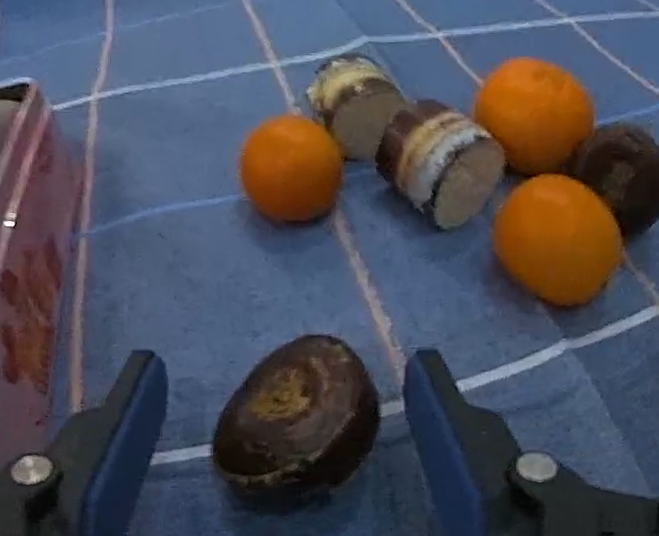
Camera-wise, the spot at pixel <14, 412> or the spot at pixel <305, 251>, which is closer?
spot at pixel <14, 412>
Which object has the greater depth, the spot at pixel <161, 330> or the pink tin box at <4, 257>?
spot at pixel <161, 330>
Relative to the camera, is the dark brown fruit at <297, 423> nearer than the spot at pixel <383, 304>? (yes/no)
yes
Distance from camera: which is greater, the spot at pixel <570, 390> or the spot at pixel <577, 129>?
spot at pixel <577, 129>
